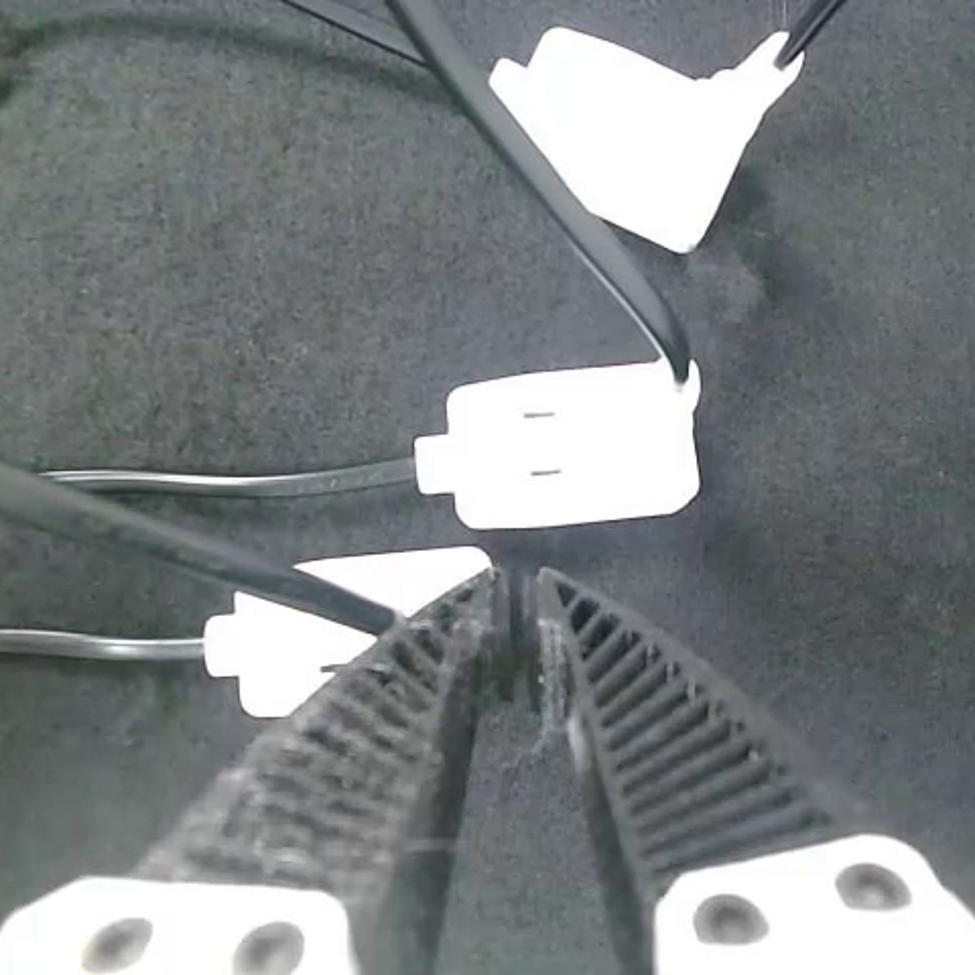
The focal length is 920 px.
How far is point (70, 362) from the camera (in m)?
0.194
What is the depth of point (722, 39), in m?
0.211
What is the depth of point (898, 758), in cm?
19.3
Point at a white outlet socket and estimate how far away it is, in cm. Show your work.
Pixel: (561, 453)
Edges: (415, 461), (694, 436)
Apparent size = √((694 - 415)² + (461 - 436)²) = 280 px
Physical size ≈ 5.6 cm
Depth = focal length · physical size / apparent size = 920 · 5.6 / 280 = 18.4 cm
